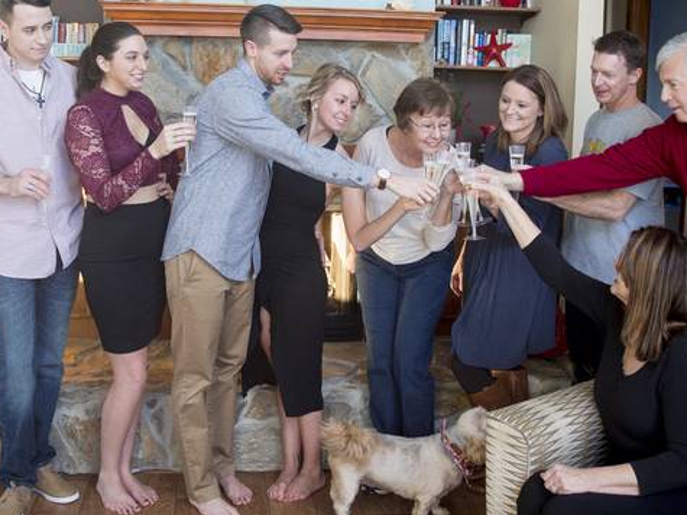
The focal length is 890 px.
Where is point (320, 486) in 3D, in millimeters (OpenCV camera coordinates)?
(-74, 720, 2869)

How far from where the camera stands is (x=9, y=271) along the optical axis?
2.43 meters

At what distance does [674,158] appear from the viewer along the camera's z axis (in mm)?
2335

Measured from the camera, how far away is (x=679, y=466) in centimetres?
183

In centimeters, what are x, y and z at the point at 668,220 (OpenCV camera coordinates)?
(211, -24, 587)

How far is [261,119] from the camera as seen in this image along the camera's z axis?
2306mm

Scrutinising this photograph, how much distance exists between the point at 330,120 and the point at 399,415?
3.09 feet

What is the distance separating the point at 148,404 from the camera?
299cm

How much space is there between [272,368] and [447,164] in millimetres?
1046

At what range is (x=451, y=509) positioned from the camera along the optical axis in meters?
2.81

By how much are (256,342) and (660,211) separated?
1324 mm

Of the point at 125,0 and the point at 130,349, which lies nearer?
the point at 130,349

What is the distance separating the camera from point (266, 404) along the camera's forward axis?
10.0ft

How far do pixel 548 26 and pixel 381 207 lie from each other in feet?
8.69

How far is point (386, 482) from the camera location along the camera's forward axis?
2.59m

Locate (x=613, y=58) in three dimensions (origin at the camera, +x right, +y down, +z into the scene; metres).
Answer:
(0.78, -0.57, 2.56)

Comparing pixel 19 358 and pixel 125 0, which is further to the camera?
pixel 125 0

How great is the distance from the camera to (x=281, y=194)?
2596 mm

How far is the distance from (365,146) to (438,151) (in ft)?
0.90

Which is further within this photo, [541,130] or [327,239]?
[327,239]

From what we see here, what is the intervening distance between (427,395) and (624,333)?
90 centimetres
